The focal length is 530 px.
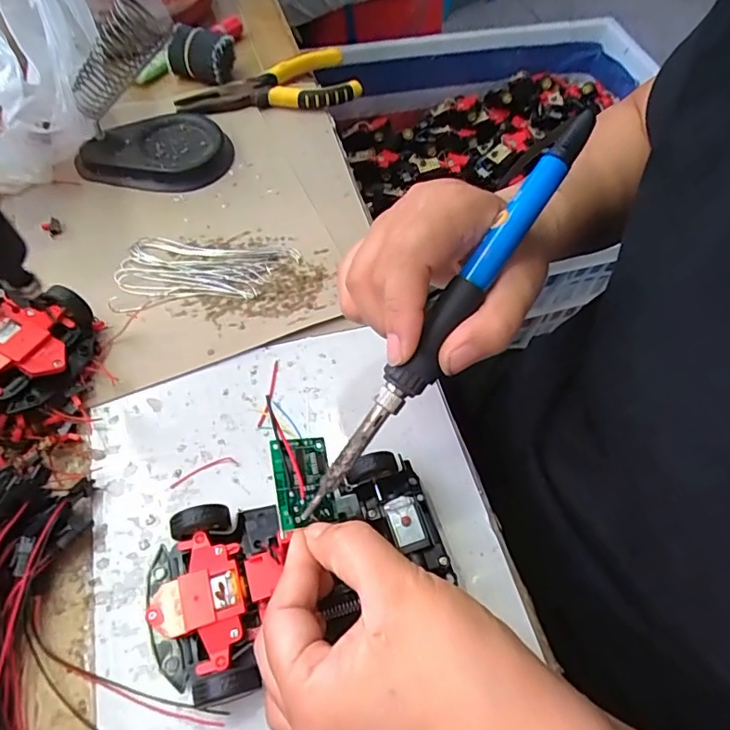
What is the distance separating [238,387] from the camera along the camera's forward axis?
0.33m

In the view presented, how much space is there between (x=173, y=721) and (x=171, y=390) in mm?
173

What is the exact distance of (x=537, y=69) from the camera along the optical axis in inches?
47.13

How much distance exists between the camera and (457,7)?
1813 millimetres

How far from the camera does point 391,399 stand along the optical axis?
0.742ft

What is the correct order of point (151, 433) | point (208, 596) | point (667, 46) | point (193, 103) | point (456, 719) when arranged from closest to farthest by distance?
point (456, 719)
point (208, 596)
point (151, 433)
point (193, 103)
point (667, 46)

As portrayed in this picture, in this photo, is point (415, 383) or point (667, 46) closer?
point (415, 383)

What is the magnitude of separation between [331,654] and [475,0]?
2.25 metres

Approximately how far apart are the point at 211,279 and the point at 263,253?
0.138 ft

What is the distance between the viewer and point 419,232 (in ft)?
0.70

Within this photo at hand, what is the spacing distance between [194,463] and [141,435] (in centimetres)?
3.6

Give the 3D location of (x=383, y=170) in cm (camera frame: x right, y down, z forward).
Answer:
(3.6, -39.1, 107.0)

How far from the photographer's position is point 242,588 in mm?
251

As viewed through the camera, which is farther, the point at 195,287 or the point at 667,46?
the point at 667,46

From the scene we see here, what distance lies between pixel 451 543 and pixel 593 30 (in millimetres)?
1278

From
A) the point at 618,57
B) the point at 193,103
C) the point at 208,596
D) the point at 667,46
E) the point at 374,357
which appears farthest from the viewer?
the point at 667,46

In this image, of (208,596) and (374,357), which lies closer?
(208,596)

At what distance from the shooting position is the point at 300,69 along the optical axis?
48.6cm

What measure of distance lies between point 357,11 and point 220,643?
115.0 centimetres

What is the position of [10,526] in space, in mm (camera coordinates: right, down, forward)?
(-172, 78, 258)

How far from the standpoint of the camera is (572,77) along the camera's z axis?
1229 mm

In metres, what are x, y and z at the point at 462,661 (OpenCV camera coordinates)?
(0.032, 0.096, 0.172)

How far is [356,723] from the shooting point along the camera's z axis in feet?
0.56
